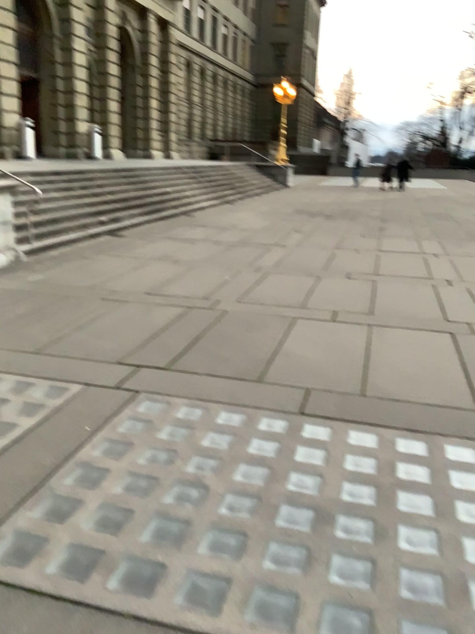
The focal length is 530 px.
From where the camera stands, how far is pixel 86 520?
235 cm

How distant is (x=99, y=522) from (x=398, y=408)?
2.01 metres

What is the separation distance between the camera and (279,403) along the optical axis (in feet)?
11.4

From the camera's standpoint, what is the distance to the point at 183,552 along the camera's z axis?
7.16 feet

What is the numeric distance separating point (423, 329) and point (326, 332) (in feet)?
2.99

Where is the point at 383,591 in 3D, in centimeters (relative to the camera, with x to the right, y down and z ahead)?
(56, 107, 201)

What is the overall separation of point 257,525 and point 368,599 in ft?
1.84

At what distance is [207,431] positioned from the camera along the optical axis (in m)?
3.13

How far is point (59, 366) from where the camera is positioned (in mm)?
4000

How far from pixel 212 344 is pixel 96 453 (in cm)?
183

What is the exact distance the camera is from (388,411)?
3385 millimetres

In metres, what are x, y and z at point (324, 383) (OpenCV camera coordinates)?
(0.63, 0.53, 3.82)

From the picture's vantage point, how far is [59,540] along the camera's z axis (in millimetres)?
2223

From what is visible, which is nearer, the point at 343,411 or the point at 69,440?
the point at 69,440

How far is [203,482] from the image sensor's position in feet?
8.67

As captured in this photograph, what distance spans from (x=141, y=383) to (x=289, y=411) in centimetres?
110

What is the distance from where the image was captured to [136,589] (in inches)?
78.1

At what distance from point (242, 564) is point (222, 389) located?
166 centimetres

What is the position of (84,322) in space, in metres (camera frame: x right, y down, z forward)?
(-1.43, 0.11, 4.95)
